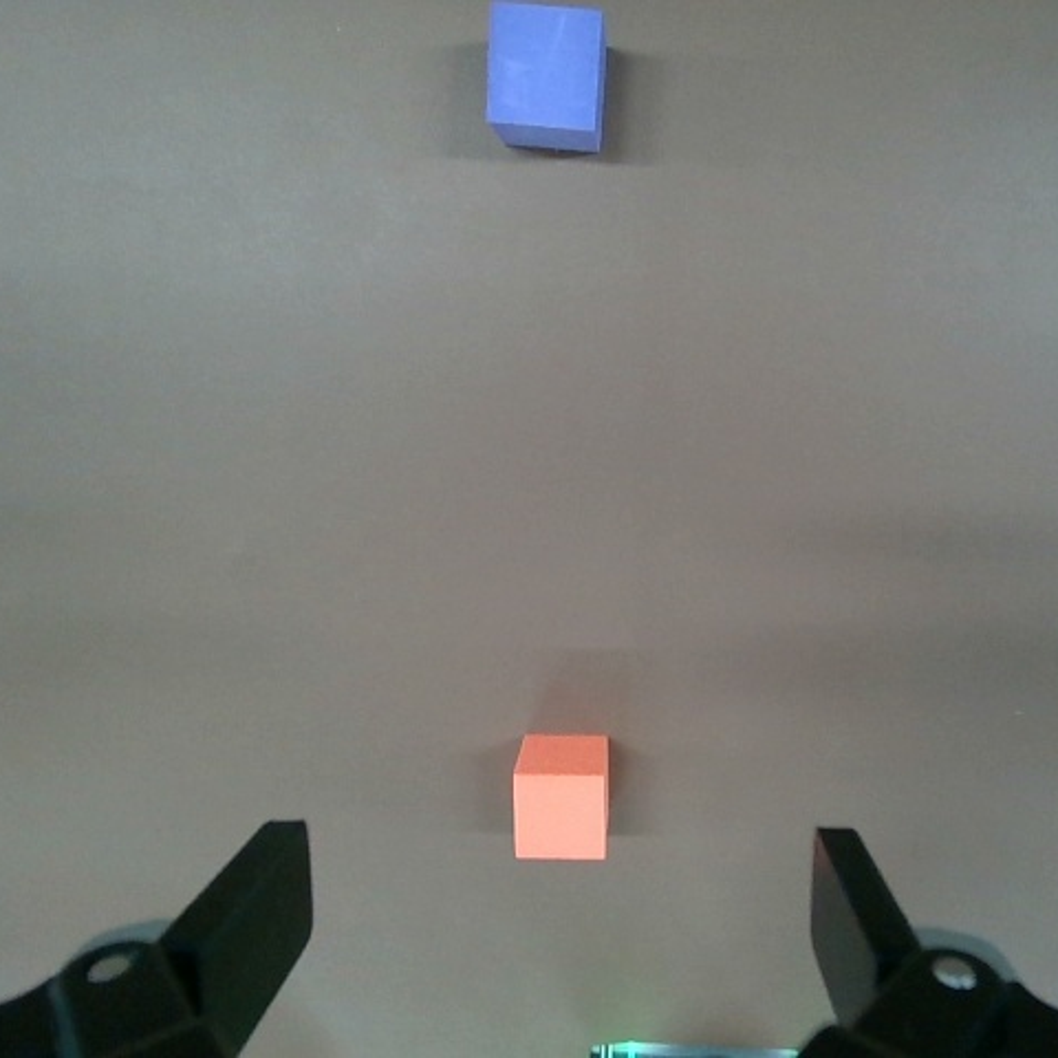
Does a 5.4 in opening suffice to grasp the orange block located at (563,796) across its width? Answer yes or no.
yes

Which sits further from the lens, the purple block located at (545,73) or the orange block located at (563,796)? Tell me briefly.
Probably the orange block.

